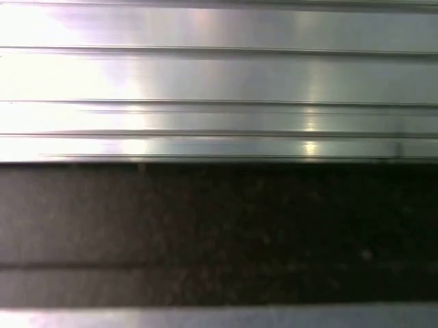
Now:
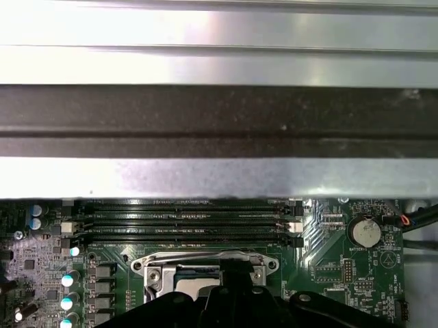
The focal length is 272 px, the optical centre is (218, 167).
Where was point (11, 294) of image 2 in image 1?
out of view
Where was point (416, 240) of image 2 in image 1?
out of view
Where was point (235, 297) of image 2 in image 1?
out of view
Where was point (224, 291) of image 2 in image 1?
out of view
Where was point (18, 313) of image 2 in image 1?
out of view
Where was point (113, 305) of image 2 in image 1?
out of view
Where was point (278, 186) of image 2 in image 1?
out of view
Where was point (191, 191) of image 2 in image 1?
out of view
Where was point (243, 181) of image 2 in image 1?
out of view
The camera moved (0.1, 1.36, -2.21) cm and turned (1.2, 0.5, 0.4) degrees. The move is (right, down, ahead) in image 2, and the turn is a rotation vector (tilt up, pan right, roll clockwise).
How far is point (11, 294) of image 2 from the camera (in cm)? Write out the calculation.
Same point in image 1: out of view, so can't triangulate
Depth by eye ≈ 18.4 cm
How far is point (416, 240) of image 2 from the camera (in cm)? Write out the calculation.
Same point in image 1: out of view, so can't triangulate
Depth by eye ≈ 21.0 cm
